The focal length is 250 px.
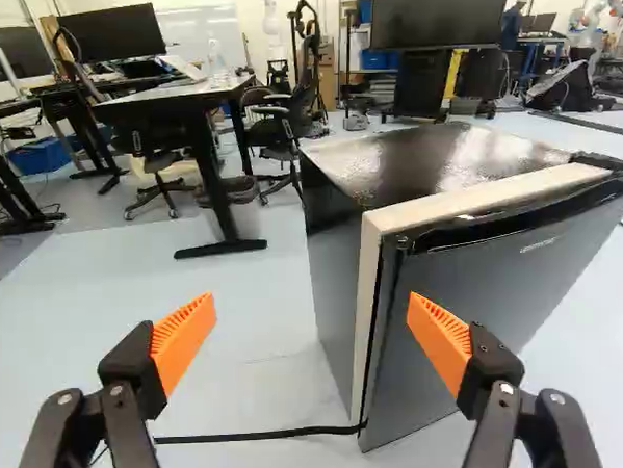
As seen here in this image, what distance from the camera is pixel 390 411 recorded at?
54.8 centimetres

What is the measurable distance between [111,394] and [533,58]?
7105 mm

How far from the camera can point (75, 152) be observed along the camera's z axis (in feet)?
10.081

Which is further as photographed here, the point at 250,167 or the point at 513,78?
the point at 513,78

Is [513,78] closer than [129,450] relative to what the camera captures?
No

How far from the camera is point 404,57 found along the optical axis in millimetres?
3526

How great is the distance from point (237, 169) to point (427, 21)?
2957mm

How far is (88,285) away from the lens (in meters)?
1.368

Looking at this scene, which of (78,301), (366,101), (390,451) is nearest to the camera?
(390,451)

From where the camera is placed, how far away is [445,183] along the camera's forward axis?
37.6 centimetres

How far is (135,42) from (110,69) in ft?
0.803

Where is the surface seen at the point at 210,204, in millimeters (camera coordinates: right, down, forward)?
(-549, -159, 1368)

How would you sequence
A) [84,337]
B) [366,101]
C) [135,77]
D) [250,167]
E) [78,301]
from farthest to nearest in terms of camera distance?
1. [366,101]
2. [250,167]
3. [135,77]
4. [78,301]
5. [84,337]

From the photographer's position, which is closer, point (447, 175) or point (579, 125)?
point (447, 175)

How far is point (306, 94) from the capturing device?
4.628 ft

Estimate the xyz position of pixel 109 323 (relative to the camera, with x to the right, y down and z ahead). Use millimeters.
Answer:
(-938, 420, 1137)

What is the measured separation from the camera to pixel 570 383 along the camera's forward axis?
77.6 cm

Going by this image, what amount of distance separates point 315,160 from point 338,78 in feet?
16.787

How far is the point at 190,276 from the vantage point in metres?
1.365

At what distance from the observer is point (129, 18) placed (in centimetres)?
157.2

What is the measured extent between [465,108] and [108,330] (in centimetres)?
453.0

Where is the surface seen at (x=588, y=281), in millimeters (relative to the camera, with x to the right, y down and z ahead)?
(1331, 228, 1134)

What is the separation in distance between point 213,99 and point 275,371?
0.980 meters
